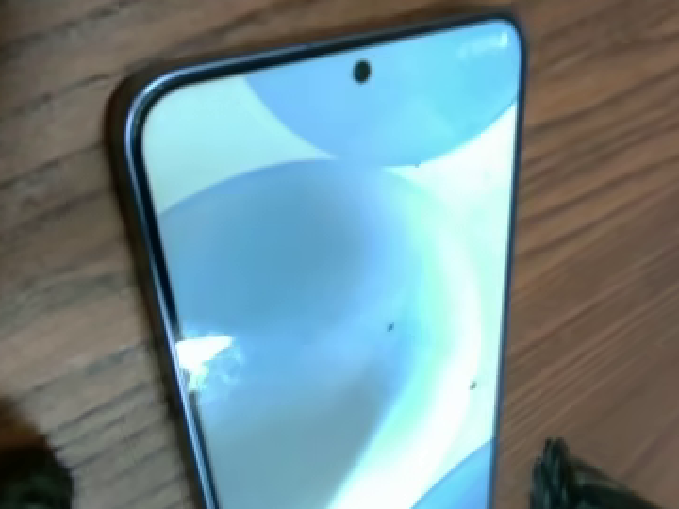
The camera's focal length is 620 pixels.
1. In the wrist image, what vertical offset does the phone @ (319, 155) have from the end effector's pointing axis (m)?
up 0.045
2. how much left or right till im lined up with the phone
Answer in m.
right 0.004
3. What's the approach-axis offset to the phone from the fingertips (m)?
0.023
